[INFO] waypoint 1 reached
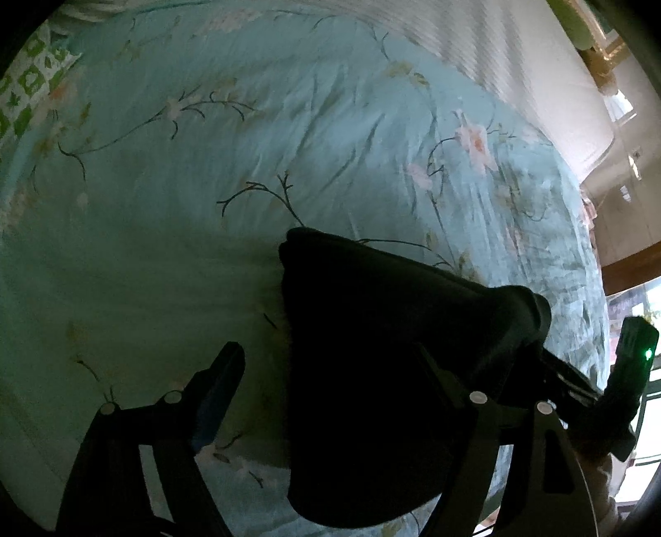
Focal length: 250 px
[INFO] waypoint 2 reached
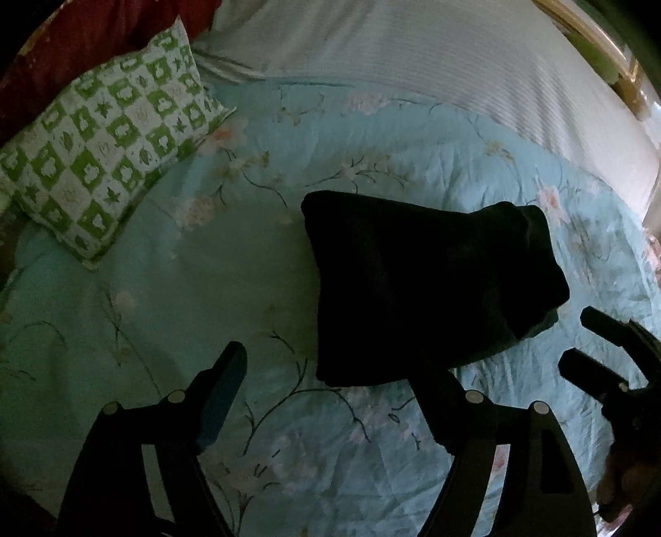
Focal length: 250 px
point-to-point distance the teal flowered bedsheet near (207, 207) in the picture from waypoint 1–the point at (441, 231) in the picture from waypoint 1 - 214mm
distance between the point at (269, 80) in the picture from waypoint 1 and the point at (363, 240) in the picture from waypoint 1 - 193mm
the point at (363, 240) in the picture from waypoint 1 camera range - 200mm
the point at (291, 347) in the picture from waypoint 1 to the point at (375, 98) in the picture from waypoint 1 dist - 277mm
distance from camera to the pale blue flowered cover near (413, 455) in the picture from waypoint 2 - 162mm
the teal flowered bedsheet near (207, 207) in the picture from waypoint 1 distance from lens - 161mm
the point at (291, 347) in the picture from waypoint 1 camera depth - 162mm
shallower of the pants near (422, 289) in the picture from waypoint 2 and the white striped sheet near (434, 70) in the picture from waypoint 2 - the pants
